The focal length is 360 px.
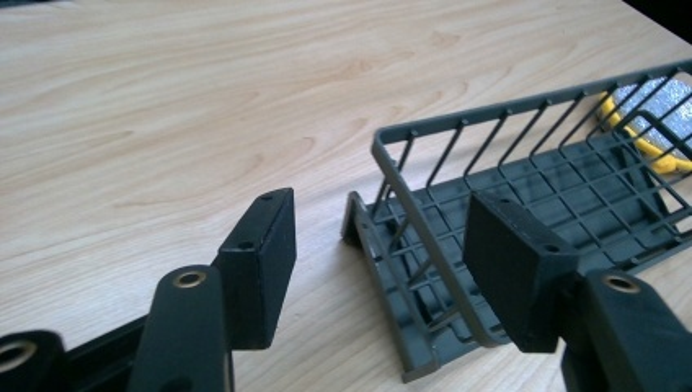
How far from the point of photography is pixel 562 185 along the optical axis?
0.260 meters

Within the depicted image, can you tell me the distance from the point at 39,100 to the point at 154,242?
152mm

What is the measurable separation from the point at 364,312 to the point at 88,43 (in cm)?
31.4

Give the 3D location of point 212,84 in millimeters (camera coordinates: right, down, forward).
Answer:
(-110, -93, 291)

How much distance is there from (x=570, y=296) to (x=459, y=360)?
0.513ft

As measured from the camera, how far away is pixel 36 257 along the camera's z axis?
20.0cm

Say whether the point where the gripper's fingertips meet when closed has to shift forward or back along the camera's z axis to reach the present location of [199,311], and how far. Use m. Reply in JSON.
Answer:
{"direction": "back", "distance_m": 0.055}

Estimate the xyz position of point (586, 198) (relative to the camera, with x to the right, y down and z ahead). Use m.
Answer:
(0.177, 0.002, 0.259)

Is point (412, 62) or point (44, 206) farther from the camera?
point (412, 62)

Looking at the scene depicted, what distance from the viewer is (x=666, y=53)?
16.79 inches

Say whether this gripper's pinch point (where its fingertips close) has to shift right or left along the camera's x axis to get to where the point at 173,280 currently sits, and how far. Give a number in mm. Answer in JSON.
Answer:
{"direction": "left", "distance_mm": 42}

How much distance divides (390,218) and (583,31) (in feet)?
1.301

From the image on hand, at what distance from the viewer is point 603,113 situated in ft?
1.066

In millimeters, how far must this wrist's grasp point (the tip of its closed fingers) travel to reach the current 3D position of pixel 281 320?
119

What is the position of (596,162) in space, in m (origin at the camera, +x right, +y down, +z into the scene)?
(0.196, -0.026, 0.275)

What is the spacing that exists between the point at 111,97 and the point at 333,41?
19.8 centimetres

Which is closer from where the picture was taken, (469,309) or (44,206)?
(469,309)

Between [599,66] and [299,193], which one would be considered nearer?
[299,193]

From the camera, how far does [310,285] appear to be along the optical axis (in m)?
0.216

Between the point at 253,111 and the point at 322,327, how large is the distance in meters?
0.174

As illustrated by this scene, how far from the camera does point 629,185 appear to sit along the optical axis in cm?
25.8

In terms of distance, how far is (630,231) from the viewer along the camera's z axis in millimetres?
241

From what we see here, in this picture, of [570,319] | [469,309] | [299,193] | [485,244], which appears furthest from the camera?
[299,193]

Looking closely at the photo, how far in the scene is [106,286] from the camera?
0.197m

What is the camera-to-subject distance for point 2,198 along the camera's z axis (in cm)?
21.6

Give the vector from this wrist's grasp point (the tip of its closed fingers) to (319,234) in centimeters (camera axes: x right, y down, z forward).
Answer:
(-2.7, 1.8, 12.1)

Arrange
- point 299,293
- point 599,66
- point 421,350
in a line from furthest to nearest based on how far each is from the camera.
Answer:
1. point 599,66
2. point 299,293
3. point 421,350
